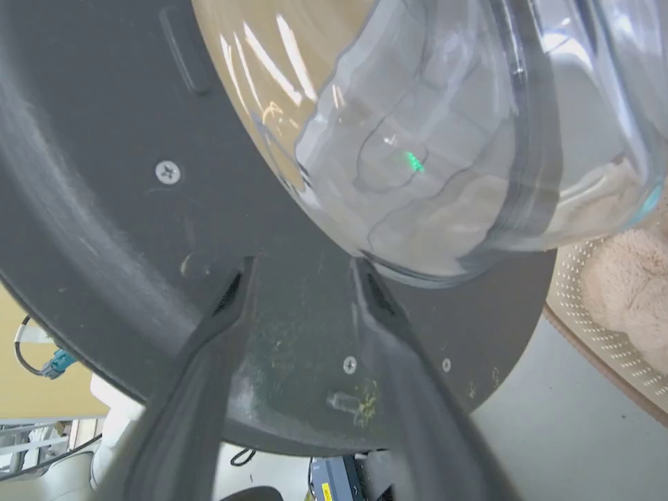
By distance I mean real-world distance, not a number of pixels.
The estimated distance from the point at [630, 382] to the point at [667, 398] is 3.3 centimeters.
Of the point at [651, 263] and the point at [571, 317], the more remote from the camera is the point at [571, 317].
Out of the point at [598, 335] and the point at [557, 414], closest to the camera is the point at [598, 335].
